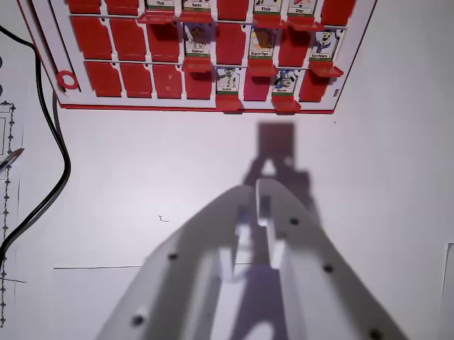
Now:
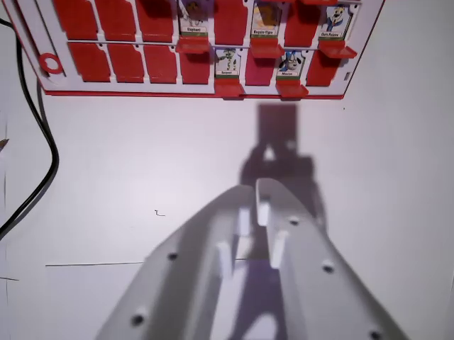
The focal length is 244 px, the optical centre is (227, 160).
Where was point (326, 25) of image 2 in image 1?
[316, 47]
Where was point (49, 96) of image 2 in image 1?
[64, 109]
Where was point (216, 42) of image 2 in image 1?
[218, 62]
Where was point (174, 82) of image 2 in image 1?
[179, 97]
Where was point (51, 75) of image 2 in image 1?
[67, 90]
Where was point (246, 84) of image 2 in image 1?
[244, 100]
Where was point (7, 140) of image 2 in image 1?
[22, 149]
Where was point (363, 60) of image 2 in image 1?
[350, 79]
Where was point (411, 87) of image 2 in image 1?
[398, 103]
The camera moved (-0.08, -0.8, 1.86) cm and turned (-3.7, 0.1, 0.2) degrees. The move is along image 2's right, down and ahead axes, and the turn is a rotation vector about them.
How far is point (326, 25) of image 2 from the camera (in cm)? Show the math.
Match in image 1: (316, 47)
Lens distortion: small
With the camera's turn undone = (316, 47) rotated by (3.7, -0.1, -0.2) degrees = (318, 27)
Shift in x = 318 − 326 = -8 px, too small to triangulate
Estimated depth ≈ 21.6 cm
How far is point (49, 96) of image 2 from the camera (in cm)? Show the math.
Match in image 1: (64, 109)
Lens distortion: small
With the camera's turn undone = (64, 109) rotated by (3.7, -0.1, -0.2) degrees = (61, 93)
Shift in x = 61 − 49 = 12 px
Pixels from centre = 61 − 227 = -166 px
Depth = (focal length × move right − pixels from centre × move ahead) ÷ shift = (244 × (-0.08) − (-166) × 1.86) ÷ 12 = (-19.52 − (-308.76)) ÷ 12 = 289.24 ÷ 12 = 24.1 cm
